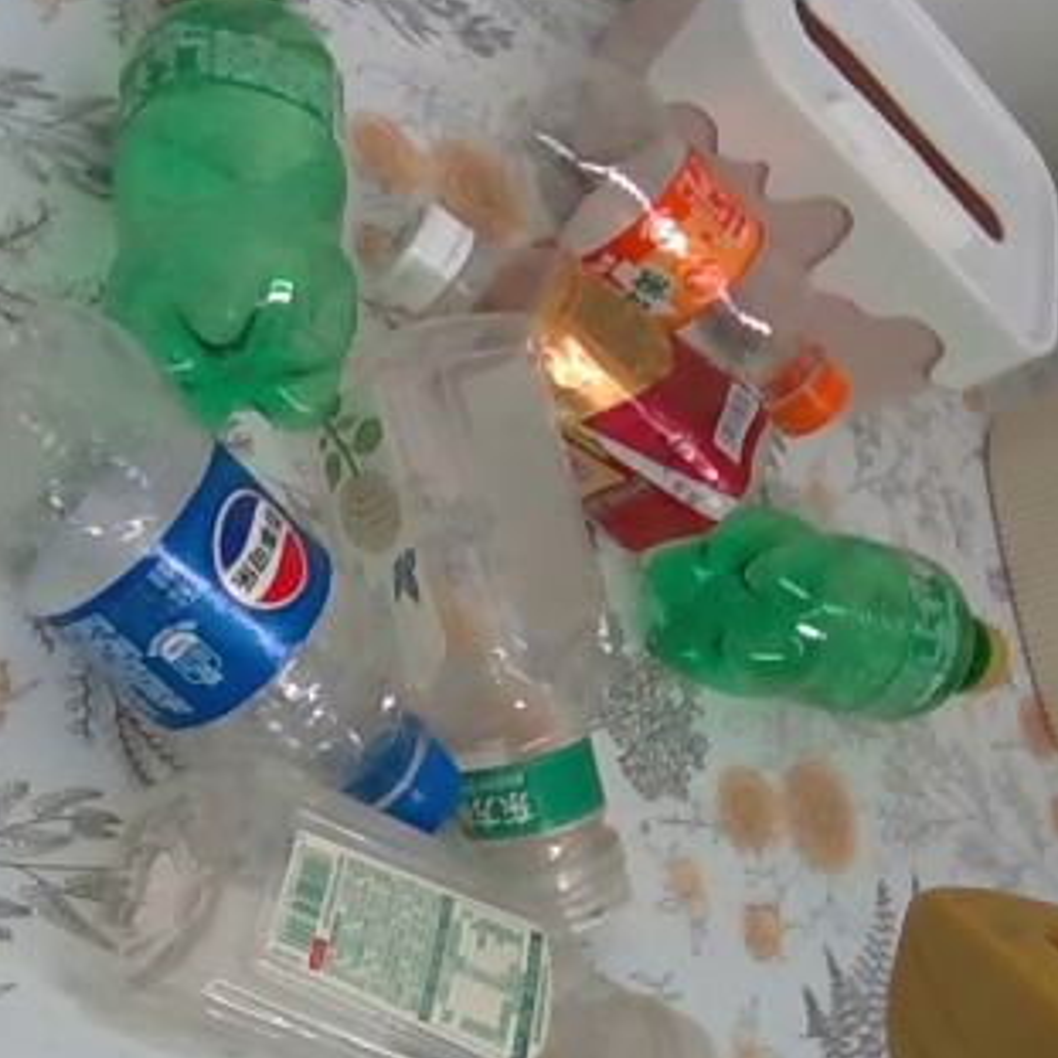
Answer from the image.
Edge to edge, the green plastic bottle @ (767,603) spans 2.1 in.
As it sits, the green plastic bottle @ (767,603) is 2.4 in tall.
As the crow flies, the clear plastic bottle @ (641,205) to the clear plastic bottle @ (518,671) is 7.0 in.
